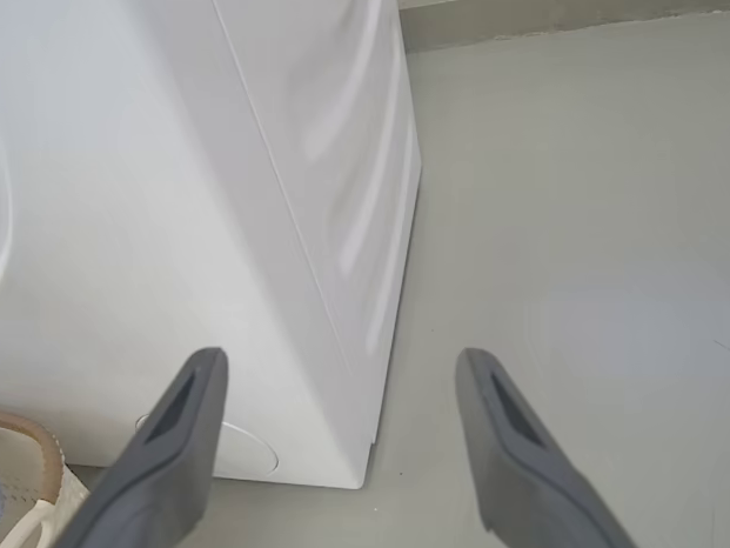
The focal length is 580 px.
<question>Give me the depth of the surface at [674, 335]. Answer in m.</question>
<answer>0.473</answer>
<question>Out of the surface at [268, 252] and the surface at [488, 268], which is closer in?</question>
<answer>surface at [268, 252]</answer>
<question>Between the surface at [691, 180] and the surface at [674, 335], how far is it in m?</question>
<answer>0.192</answer>
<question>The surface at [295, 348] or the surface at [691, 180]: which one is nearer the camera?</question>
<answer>surface at [295, 348]</answer>
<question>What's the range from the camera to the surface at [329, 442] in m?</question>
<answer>0.372</answer>
